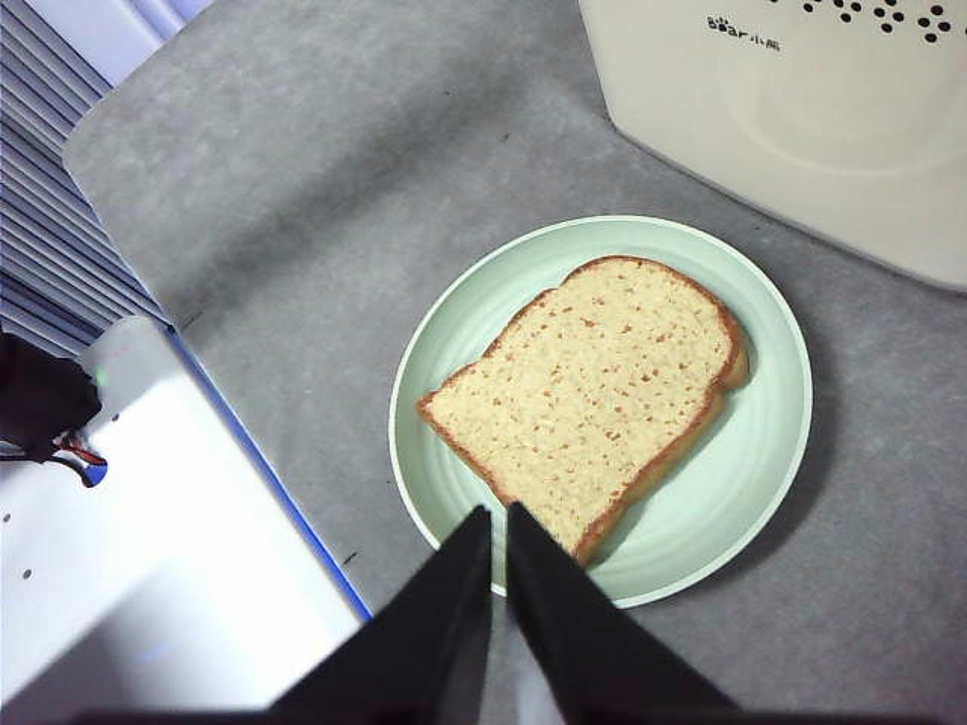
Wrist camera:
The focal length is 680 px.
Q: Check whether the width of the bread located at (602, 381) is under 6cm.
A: no
